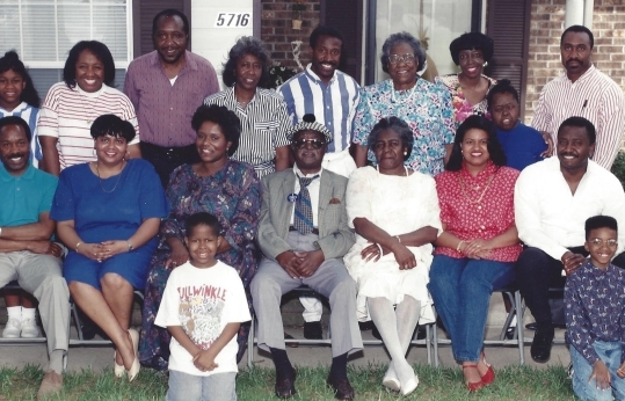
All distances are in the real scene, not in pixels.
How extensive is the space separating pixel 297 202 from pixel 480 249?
1055 millimetres

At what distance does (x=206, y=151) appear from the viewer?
508cm

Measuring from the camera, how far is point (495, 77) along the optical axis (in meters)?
8.69

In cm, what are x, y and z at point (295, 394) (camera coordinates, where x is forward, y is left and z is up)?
(472, 9, -98)

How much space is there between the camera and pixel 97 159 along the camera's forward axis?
5.29 m

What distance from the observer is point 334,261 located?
204 inches

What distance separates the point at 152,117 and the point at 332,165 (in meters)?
1.12

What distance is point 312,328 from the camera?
576 centimetres

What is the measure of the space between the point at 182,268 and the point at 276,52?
13.2ft

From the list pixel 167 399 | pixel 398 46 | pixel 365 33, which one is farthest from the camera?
pixel 365 33

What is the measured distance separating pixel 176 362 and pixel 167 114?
1703mm

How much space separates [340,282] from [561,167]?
1.40 meters

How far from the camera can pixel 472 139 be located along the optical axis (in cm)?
519

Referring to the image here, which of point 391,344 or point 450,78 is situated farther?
point 450,78

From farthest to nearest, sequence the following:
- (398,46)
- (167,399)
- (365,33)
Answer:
(365,33) → (398,46) → (167,399)

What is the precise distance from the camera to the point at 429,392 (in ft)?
15.8

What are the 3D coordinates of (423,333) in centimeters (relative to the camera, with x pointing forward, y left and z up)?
(580, -69, -82)

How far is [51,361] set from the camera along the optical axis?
4.83 m

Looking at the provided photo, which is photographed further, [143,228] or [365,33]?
[365,33]

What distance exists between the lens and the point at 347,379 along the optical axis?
4785 mm

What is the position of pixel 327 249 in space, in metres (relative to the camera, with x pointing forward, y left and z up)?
(5.16, -0.08, -0.27)

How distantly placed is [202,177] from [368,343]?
52.8 inches

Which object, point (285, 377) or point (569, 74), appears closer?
point (285, 377)
